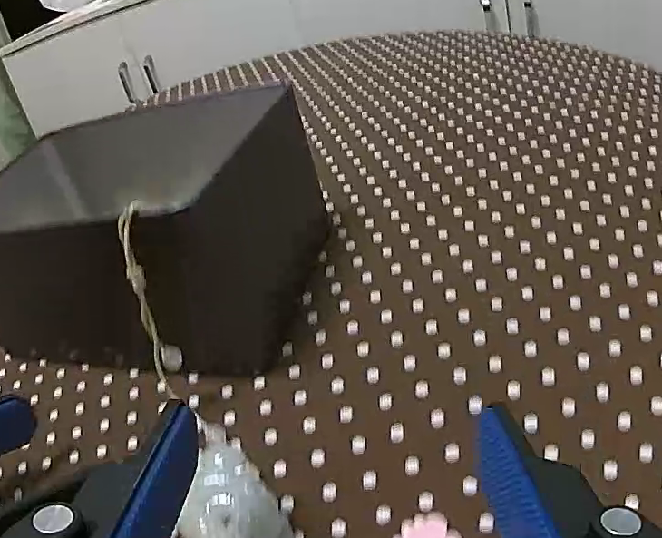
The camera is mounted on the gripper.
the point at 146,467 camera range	0.091 meters.
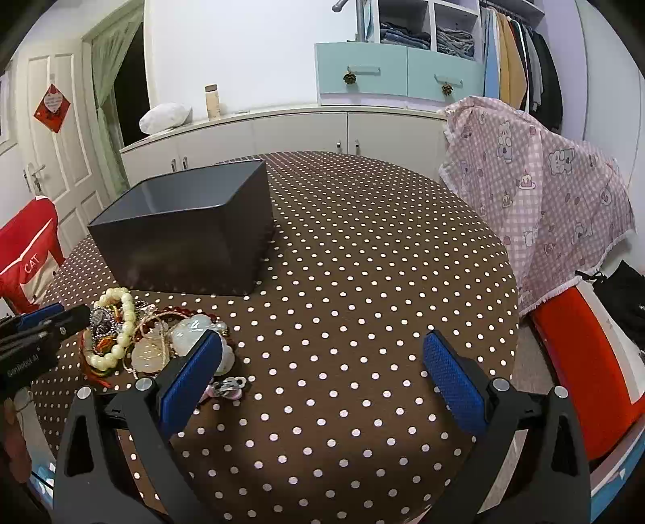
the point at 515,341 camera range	0.120 meters.
